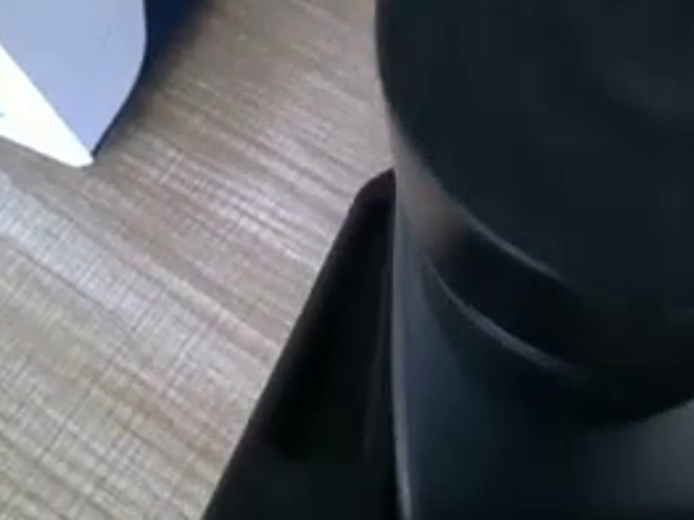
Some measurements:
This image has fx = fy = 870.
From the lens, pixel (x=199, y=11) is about twenty-one centimetres away.
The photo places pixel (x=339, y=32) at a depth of twenty centimetres.
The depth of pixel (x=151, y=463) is eighteen centimetres.
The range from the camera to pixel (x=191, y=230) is nineteen centimetres.
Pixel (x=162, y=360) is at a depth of nineteen centimetres.
